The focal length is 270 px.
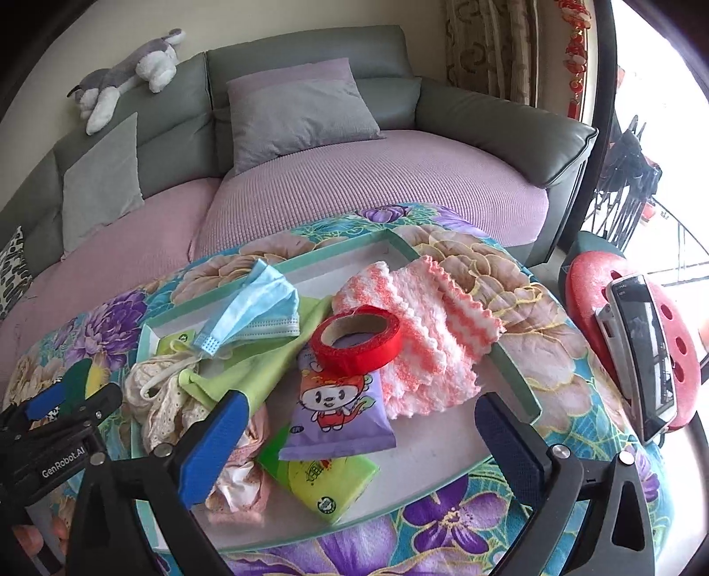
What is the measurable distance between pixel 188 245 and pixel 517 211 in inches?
27.19

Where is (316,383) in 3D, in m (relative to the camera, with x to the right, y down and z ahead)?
(-0.025, 0.041, 0.155)

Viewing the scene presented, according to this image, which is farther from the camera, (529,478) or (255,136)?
(255,136)

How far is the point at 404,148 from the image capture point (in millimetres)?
561

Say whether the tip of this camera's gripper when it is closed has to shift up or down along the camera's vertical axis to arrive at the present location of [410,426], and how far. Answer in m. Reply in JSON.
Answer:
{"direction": "down", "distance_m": 0.041}

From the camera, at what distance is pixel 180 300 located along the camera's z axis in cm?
28.5

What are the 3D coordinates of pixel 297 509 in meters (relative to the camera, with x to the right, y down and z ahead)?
(-0.041, 0.129, 0.141)

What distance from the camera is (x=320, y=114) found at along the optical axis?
570 mm

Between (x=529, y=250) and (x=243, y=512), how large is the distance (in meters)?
0.777

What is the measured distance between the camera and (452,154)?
53.2cm

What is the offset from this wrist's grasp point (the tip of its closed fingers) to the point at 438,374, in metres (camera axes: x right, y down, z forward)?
(0.049, 0.003, 0.036)

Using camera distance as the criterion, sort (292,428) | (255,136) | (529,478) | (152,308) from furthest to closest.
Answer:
1. (255,136)
2. (152,308)
3. (292,428)
4. (529,478)

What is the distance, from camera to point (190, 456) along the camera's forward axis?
64 mm

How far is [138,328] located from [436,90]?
3.644ft

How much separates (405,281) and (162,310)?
28.8 cm

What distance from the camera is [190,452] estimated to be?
0.215 feet

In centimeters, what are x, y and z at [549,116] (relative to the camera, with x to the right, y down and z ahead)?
(49.8, -51.7, 44.0)

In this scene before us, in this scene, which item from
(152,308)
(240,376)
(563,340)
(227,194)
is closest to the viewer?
(240,376)

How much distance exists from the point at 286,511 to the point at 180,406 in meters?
0.101

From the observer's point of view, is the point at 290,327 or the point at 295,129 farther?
the point at 295,129

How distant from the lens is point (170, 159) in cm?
62.4

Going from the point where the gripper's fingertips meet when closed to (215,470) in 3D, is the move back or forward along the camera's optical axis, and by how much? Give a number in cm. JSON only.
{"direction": "back", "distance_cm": 5.4}

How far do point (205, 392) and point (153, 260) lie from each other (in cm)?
38.6

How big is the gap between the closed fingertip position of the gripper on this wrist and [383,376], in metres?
0.041

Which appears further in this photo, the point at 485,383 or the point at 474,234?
the point at 474,234

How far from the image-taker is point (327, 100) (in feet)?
1.872

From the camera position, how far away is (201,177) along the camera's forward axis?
712mm
